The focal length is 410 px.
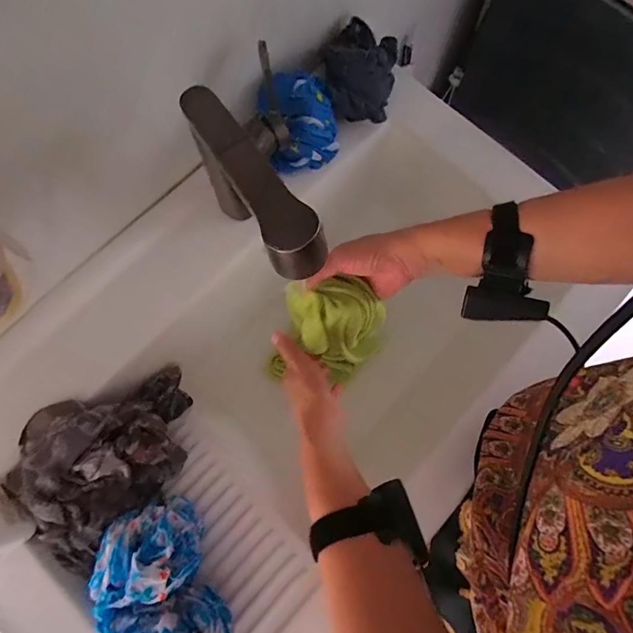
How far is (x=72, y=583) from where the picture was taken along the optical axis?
0.451m

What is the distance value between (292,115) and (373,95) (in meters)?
0.117

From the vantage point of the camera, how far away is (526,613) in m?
0.228

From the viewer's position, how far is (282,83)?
0.482 metres

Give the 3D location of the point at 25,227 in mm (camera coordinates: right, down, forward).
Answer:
(-331, -101, 477)

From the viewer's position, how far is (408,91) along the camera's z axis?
57.7 centimetres

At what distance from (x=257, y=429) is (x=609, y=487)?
0.510 meters

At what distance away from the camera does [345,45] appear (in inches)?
20.05

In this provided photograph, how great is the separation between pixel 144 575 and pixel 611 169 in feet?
3.165

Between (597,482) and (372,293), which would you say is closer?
(597,482)

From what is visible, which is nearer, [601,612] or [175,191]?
[601,612]

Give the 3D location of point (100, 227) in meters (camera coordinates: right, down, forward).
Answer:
(-0.271, -0.112, 0.524)

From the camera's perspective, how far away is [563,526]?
9.29 inches

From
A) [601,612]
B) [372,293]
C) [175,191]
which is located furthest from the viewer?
[175,191]

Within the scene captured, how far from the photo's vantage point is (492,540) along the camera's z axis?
316mm

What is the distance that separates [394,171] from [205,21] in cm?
31.2

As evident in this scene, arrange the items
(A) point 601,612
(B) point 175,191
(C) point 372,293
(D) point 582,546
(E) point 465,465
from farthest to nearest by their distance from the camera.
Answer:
(B) point 175,191 > (E) point 465,465 > (C) point 372,293 > (D) point 582,546 > (A) point 601,612

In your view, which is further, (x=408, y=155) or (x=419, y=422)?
(x=408, y=155)

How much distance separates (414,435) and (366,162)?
40.4 cm

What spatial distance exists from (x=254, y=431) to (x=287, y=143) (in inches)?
16.74

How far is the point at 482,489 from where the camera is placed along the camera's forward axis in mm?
355

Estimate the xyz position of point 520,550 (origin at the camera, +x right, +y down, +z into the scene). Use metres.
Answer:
(0.123, 0.141, 0.250)

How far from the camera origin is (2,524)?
0.413 m
